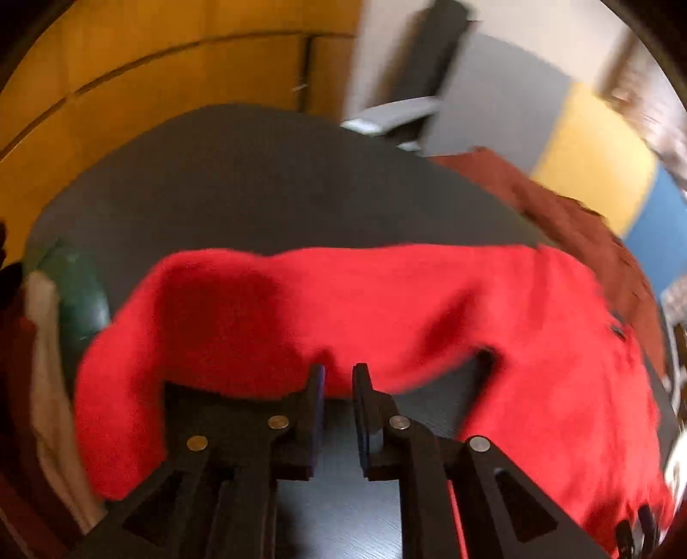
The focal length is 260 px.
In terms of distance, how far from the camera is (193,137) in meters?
0.284

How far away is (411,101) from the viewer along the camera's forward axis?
1.703 feet

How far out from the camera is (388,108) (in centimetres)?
45.5

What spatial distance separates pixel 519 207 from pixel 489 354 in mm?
434

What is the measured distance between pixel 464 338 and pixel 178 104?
0.797 meters

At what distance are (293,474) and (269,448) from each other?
1.0cm

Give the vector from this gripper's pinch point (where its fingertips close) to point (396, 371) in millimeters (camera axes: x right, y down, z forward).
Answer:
(34, 7, 18)

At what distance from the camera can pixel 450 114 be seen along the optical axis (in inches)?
24.38

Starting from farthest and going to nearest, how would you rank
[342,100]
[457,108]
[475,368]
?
1. [342,100]
2. [457,108]
3. [475,368]

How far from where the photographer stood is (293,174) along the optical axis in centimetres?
24.5

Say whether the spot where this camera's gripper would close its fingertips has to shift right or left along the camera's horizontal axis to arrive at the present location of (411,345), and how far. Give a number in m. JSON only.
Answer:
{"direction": "right", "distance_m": 0.045}

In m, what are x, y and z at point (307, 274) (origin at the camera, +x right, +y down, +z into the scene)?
(-0.018, -0.014, 0.151)

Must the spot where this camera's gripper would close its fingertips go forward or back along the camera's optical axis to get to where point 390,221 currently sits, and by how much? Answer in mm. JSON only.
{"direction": "forward", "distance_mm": 92}

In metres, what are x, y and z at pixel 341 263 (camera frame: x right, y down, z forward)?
(0.002, -0.021, 0.156)

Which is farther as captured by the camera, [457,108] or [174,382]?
[457,108]

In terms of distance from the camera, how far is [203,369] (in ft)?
0.422

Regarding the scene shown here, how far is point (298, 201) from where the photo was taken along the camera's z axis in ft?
0.735

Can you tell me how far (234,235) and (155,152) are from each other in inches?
9.58

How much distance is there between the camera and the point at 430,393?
148 millimetres

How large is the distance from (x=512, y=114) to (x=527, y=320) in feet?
2.443

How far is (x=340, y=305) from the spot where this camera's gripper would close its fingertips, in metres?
0.035

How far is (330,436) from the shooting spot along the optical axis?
12.9cm

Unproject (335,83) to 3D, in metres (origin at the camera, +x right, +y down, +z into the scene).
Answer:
(-0.009, -0.982, 0.906)

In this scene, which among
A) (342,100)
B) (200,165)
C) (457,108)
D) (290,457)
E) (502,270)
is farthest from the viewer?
(342,100)

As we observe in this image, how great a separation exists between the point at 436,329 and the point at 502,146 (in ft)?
2.529

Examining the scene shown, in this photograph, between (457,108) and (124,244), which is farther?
(457,108)

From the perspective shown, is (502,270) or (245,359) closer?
(245,359)
